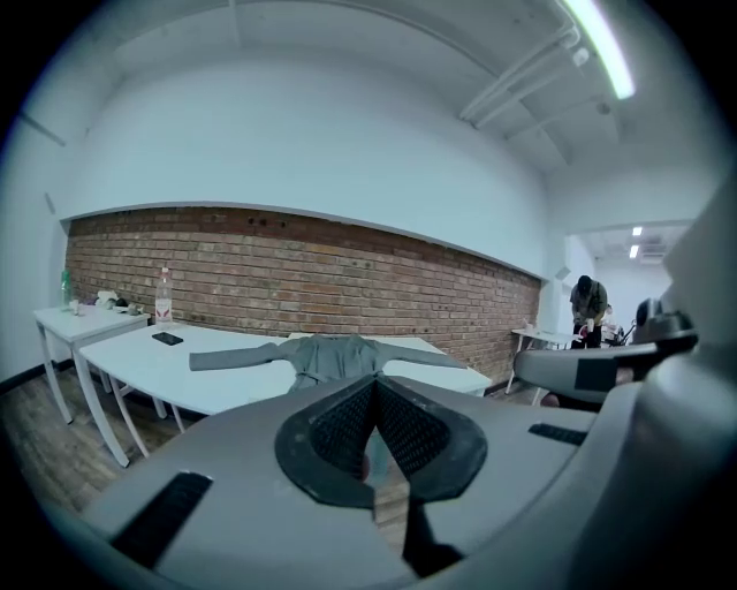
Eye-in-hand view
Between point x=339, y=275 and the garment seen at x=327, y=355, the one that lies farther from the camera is point x=339, y=275.
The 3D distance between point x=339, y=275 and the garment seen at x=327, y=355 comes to 508 millimetres.
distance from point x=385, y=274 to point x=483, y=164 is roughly 1416 millimetres
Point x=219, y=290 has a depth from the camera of 809 millimetres.
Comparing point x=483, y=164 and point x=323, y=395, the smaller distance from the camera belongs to point x=323, y=395.
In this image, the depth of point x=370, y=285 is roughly 1092 millimetres.
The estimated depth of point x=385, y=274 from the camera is 1119 millimetres.
